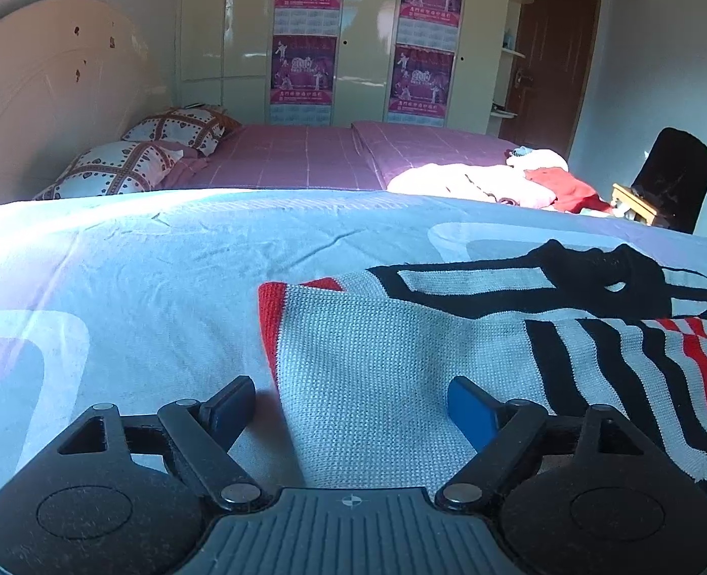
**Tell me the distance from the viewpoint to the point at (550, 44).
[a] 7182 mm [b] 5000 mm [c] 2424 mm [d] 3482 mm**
[c]

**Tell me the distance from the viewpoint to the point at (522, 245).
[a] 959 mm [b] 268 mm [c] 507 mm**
[b]

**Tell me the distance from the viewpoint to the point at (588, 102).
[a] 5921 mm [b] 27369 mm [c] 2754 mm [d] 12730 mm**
[c]

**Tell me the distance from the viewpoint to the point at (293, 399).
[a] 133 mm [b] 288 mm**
[a]

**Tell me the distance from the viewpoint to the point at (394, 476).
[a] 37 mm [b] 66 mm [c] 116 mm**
[c]

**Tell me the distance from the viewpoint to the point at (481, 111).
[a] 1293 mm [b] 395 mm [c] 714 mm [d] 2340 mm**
[d]

